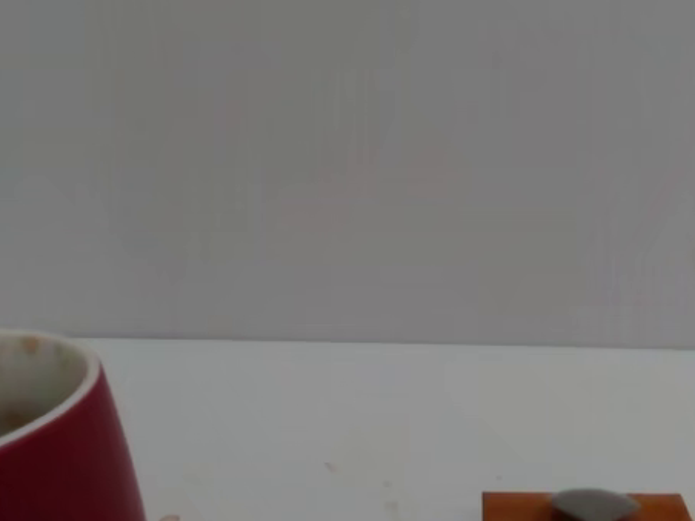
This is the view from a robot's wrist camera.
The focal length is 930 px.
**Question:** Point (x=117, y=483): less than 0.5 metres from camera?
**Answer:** Yes

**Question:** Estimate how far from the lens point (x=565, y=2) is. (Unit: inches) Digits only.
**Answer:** 15.3

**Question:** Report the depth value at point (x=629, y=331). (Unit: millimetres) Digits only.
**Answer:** 433

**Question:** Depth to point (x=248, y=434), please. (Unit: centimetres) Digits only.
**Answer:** 36.9

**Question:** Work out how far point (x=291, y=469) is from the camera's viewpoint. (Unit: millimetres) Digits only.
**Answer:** 341

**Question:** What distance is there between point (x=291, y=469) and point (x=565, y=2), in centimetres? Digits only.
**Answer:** 22.1

